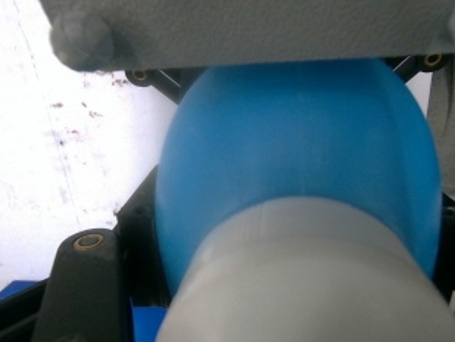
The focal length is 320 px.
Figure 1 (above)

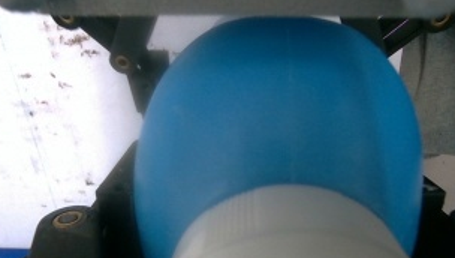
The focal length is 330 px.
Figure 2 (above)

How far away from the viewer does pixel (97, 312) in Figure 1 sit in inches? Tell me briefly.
Estimated at 2.5 in.
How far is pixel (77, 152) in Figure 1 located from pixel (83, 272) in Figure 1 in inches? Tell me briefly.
Around 9.0 in.
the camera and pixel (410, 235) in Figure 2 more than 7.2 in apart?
No
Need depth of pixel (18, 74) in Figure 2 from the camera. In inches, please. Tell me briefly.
Its depth is about 10.1 in.
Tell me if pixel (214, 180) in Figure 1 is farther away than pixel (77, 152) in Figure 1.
No
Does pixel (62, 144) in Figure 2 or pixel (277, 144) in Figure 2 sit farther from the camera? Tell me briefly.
pixel (62, 144) in Figure 2
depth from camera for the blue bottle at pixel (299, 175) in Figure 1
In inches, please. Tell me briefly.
About 2.9 in.
